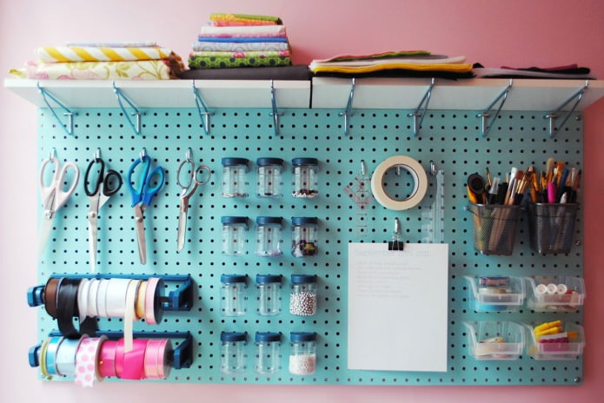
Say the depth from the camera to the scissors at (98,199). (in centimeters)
111.8
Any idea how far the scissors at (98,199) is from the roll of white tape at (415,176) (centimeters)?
68.5
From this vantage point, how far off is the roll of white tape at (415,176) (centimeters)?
111.7
